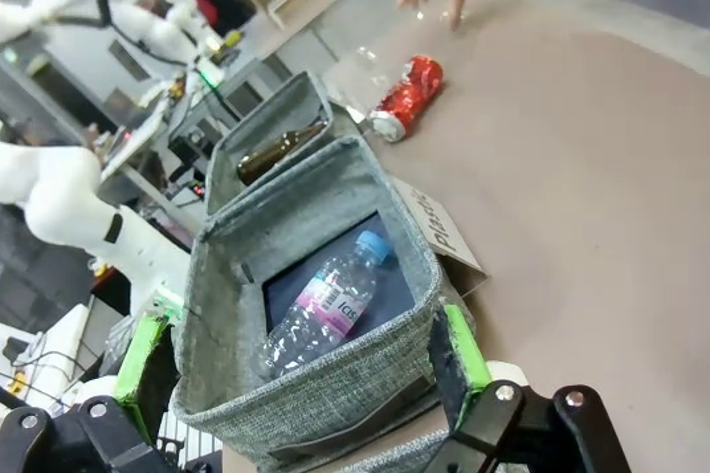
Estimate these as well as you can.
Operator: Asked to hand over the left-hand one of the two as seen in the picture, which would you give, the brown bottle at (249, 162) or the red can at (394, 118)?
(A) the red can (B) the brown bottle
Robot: (B)
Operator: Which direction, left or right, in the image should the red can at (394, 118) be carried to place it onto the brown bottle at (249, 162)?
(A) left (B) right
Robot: (A)
